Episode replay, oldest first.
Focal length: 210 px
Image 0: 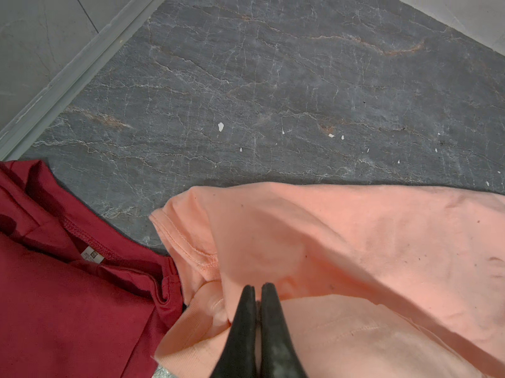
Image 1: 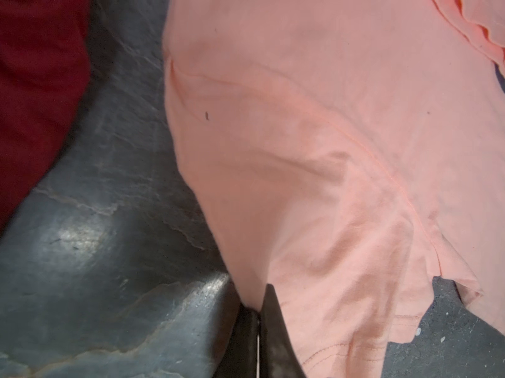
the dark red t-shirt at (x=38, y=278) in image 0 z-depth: 16.1 centimetres
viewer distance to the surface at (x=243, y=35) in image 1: 8.7 centimetres
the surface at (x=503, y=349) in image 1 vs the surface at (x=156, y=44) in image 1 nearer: the surface at (x=156, y=44) in image 1
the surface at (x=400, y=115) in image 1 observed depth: 12.8 centimetres
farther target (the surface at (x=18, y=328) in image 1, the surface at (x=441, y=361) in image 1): the surface at (x=441, y=361) in image 1
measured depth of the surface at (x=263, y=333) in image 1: 7.0 centimetres
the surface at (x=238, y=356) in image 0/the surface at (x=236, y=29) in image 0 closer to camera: the surface at (x=238, y=356) in image 0
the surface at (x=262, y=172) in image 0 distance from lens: 22.7 centimetres
